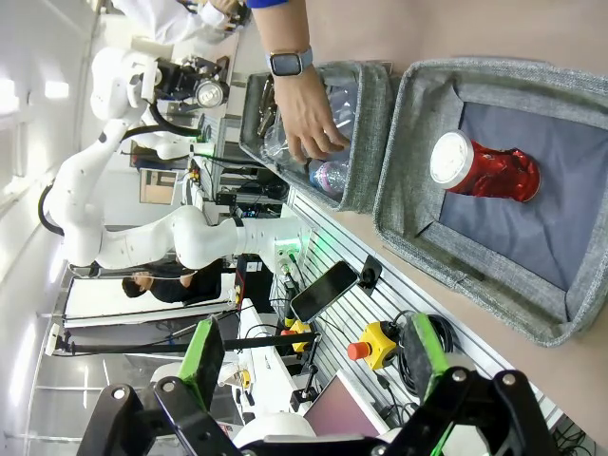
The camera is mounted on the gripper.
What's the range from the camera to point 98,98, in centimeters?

67.2 centimeters

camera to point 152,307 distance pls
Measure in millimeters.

3576 millimeters

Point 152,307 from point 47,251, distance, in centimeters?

154.2 centimeters

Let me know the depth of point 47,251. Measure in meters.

3.344 meters

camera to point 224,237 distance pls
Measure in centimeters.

106.1 centimeters

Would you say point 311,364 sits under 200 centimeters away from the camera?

Yep

